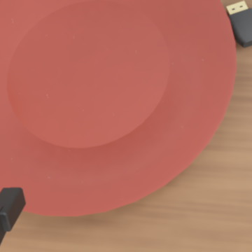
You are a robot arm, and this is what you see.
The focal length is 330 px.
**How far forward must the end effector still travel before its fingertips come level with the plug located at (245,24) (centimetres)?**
13.4cm

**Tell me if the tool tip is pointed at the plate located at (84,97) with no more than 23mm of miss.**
no

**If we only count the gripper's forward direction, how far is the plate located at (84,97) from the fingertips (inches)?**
4.4in

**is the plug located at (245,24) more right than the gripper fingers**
yes

